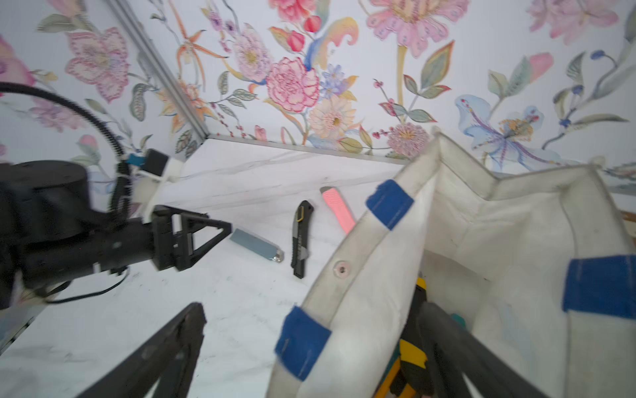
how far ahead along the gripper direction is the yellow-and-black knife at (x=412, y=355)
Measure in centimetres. 9.4 centimetres.
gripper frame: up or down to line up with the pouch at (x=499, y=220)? Down.
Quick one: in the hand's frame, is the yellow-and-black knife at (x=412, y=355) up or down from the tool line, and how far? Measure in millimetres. Down: 194 millimetres.
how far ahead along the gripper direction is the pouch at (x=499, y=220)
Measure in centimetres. 12.8 centimetres.
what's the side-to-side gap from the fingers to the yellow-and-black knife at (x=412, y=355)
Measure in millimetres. Right: 121 millimetres.
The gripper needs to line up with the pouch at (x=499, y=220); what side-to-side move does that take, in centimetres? Right: 18.9 centimetres.
